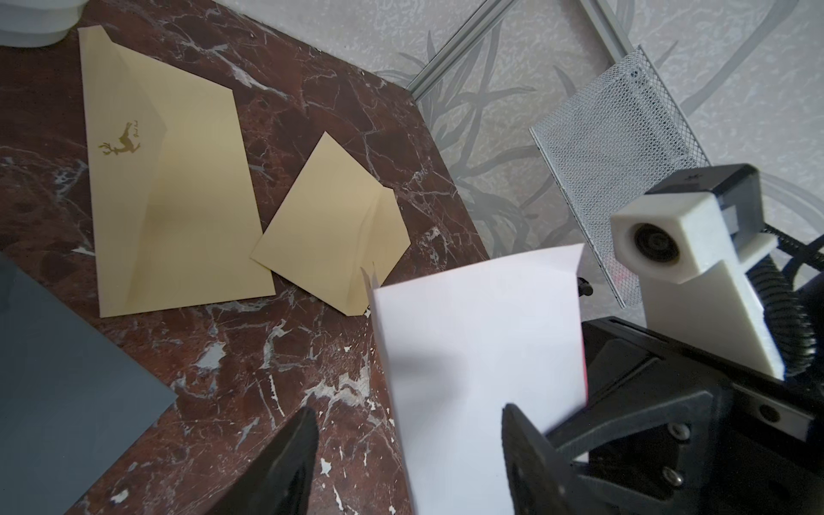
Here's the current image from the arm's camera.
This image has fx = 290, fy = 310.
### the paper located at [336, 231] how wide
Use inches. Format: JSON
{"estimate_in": 6.4}

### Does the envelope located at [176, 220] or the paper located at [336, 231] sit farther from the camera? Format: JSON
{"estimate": "paper"}

